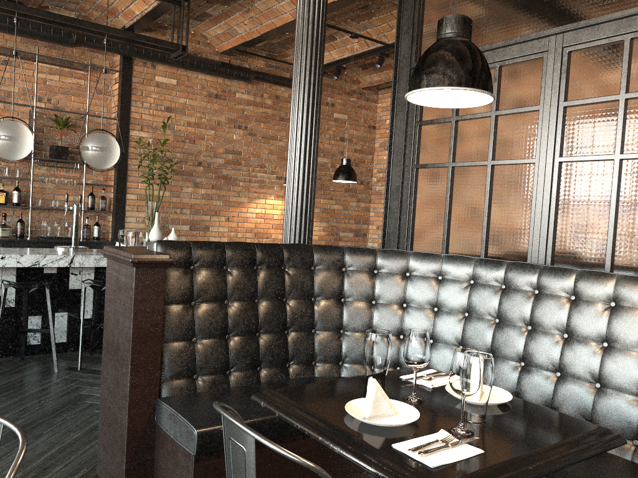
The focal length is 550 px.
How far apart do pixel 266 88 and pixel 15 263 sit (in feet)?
14.8

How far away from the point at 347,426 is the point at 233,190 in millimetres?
6372

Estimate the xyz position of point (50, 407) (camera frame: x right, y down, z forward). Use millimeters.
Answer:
(-1758, 1109, 3622)

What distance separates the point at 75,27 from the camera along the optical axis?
5010 mm

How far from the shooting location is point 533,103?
3.19 m

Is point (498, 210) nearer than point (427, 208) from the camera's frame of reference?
Yes

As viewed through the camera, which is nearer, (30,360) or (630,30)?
(630,30)

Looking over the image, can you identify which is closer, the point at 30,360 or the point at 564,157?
the point at 564,157

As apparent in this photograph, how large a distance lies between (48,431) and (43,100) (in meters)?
4.69

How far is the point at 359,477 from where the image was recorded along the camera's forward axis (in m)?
2.63

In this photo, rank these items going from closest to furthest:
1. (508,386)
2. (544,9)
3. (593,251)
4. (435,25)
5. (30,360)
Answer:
(508,386), (593,251), (544,9), (435,25), (30,360)

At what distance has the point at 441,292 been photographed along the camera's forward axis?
2988 millimetres

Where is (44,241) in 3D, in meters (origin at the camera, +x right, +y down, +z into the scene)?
(-3.11, 0.02, 6.25)

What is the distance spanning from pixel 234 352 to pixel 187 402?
1.26ft

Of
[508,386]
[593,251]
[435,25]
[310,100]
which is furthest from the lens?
[435,25]

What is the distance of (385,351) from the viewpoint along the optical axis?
1964 millimetres

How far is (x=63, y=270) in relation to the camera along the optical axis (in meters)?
4.89

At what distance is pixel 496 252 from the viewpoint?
3.35 m

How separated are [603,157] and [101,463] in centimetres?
297

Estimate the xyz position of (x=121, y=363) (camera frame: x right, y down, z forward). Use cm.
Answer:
(-90, 57, 252)

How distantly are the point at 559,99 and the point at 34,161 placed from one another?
19.3ft

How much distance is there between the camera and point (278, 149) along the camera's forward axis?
26.6 feet

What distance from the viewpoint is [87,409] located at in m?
3.65
